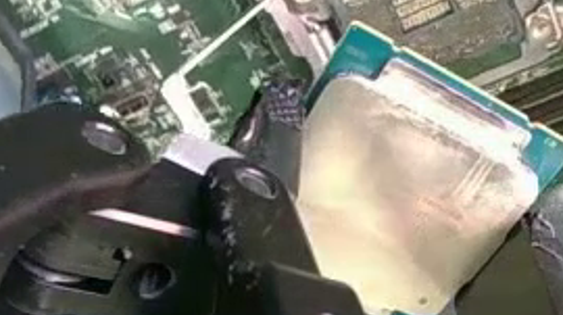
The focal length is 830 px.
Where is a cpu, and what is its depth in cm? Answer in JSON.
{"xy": [413, 195], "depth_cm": 14.4}
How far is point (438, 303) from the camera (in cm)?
15.8
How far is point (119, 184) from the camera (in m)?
0.100
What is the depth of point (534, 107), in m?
0.308
